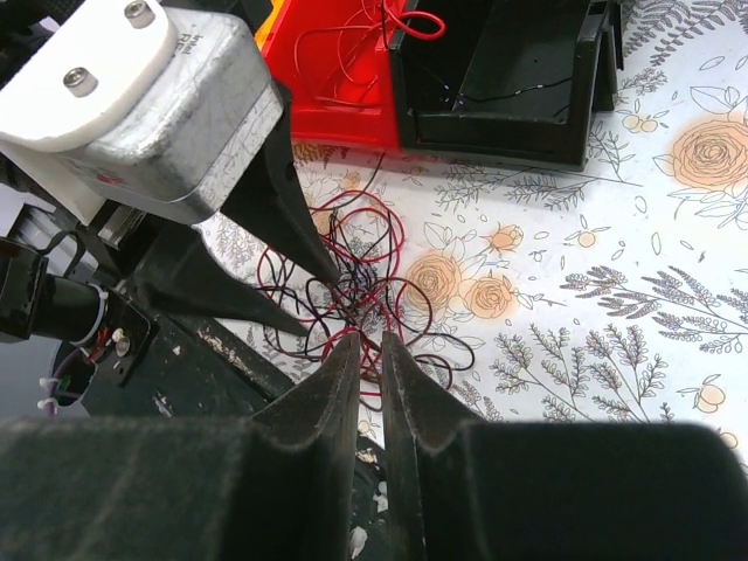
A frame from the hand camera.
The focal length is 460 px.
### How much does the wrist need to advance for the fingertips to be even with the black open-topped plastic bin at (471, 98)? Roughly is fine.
around 22 centimeters

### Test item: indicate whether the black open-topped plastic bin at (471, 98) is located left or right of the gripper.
right

